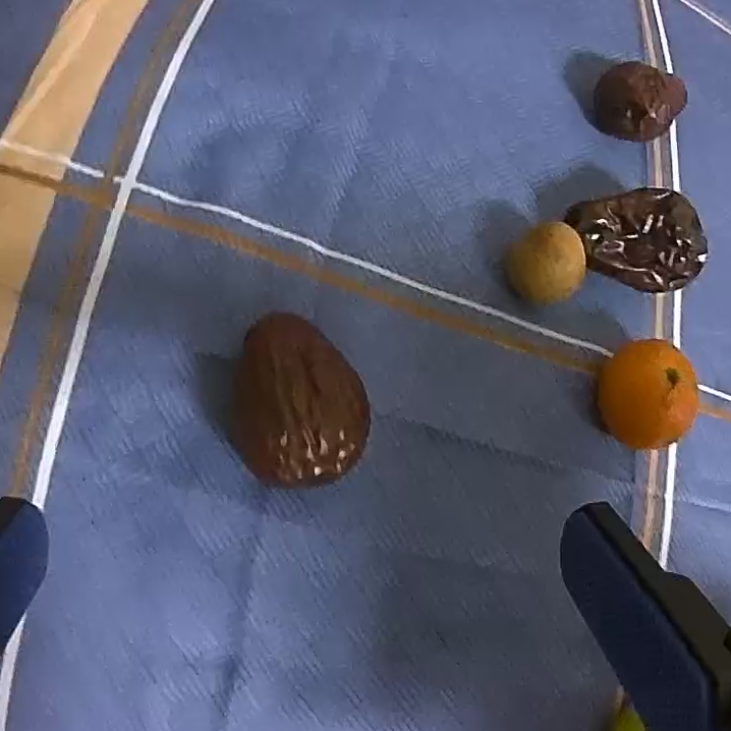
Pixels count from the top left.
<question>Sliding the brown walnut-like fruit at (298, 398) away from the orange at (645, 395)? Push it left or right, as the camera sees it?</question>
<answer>left</answer>
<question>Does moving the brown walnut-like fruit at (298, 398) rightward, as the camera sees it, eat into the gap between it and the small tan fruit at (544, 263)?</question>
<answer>yes</answer>
